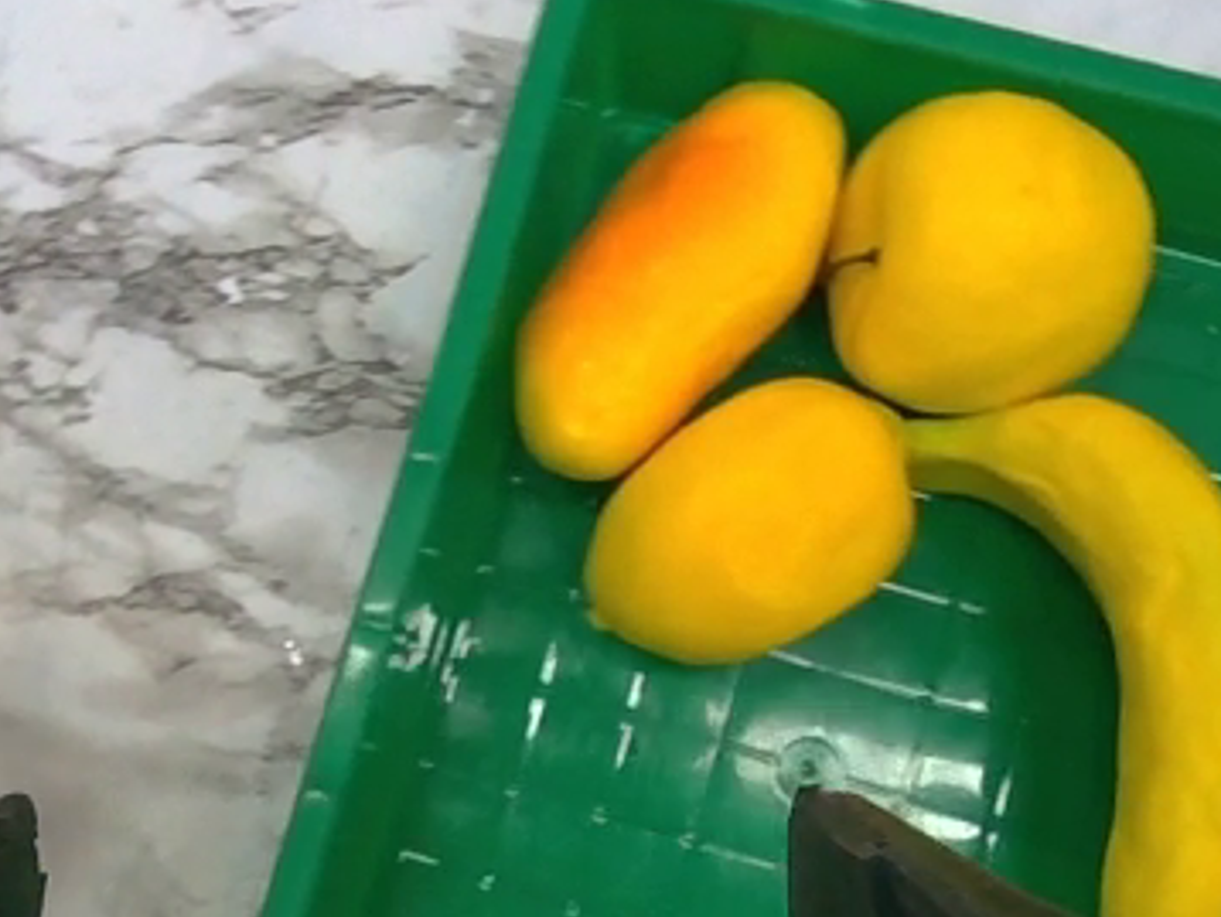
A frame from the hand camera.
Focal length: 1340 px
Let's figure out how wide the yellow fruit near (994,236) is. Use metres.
0.076

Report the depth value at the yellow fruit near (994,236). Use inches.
12.1

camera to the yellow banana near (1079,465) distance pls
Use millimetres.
315

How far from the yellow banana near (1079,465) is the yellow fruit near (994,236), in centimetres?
5.7

